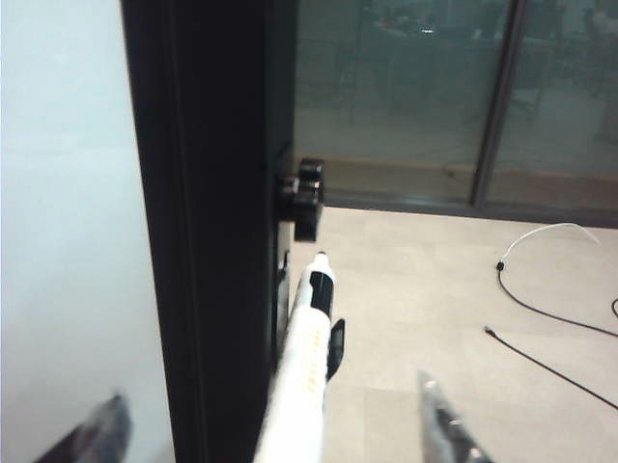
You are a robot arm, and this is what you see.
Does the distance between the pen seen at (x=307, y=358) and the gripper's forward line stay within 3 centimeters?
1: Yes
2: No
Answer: 1
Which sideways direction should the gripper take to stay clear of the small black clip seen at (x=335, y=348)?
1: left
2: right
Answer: 1
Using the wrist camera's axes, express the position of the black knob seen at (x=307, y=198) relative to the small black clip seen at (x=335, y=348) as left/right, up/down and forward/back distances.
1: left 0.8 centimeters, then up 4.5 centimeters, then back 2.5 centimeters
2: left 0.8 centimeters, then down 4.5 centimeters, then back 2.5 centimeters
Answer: 1
